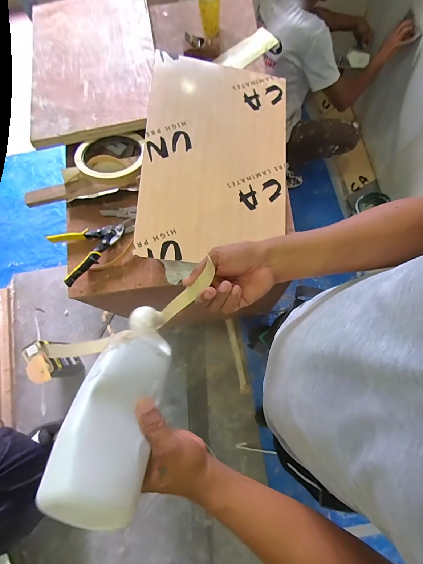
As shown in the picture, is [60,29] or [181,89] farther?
[60,29]

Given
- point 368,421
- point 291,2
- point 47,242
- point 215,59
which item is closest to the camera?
point 368,421

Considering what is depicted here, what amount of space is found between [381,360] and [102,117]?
2.872 ft

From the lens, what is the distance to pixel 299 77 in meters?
1.230

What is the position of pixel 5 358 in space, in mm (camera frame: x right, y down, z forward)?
(-1068, 416, 1427)

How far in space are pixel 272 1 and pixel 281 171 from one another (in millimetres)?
886

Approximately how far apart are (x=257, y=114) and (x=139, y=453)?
2.778 feet

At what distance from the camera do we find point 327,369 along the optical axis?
0.263 m

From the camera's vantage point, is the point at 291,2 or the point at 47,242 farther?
the point at 47,242

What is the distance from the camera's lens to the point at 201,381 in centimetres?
136.6

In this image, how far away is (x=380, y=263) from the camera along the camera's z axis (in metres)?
0.350

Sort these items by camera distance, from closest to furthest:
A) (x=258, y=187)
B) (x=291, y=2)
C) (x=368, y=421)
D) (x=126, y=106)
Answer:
(x=368, y=421) → (x=258, y=187) → (x=126, y=106) → (x=291, y=2)

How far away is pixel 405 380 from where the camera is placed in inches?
7.15

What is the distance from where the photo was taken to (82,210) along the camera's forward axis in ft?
2.526

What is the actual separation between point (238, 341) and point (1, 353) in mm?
1246

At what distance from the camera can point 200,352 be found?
1382 mm

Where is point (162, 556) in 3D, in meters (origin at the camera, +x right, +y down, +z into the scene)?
(-0.226, 1.286, 1.115)

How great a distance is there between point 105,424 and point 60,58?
1081mm

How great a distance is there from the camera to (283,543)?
25.6 centimetres

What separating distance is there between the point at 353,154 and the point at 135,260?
4.794ft

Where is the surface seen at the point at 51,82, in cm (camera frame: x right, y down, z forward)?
(-45.2, -55.6, 86.1)

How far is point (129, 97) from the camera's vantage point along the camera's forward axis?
0.802 meters
